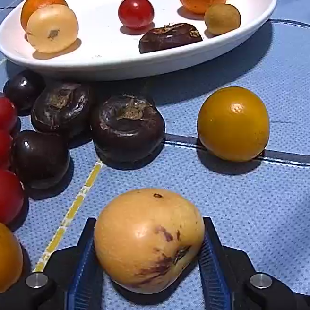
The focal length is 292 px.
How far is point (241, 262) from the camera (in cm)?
8.5
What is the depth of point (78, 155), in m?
0.168
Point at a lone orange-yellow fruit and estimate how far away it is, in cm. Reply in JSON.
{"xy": [234, 123], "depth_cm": 12.8}
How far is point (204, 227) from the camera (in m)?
0.105
